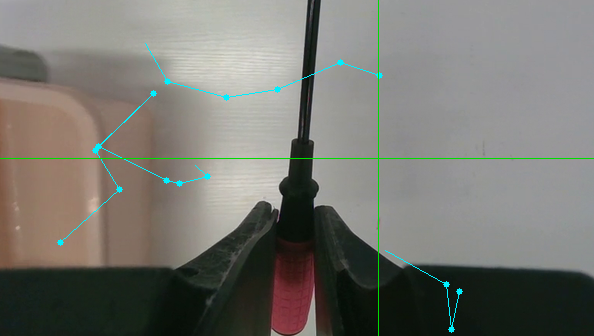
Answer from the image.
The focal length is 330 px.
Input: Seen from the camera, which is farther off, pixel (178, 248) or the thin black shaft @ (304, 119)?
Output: It's pixel (178, 248).
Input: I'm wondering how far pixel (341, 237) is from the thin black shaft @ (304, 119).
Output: The distance is about 5.3 cm.
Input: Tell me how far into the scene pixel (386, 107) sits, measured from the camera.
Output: It's about 36.0 cm away.
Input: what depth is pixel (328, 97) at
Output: About 35.7 cm.
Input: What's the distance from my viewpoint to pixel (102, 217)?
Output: Looks like 24.8 cm.
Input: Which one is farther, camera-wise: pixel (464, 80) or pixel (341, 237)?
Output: Pixel (464, 80), by depth.
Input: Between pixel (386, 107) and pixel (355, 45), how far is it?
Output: approx 7.4 cm
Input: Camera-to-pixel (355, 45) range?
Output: Looks like 34.2 cm.
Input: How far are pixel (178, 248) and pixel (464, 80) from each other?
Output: 38.2 cm or so.
